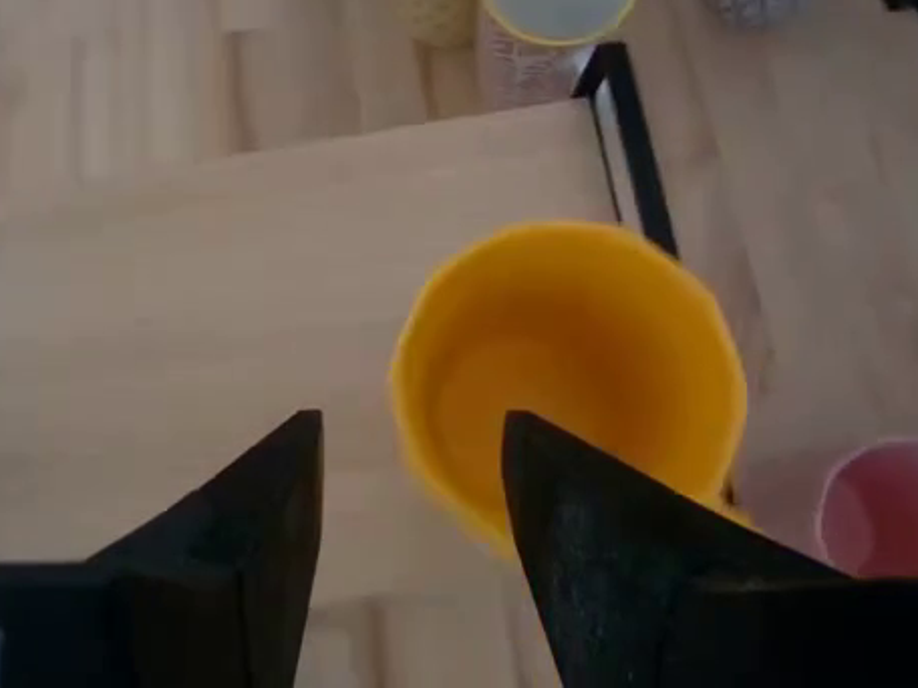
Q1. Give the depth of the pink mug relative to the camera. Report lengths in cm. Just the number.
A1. 32.6

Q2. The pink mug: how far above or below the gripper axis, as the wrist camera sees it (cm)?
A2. down: 13.9

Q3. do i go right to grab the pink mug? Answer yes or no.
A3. Yes.

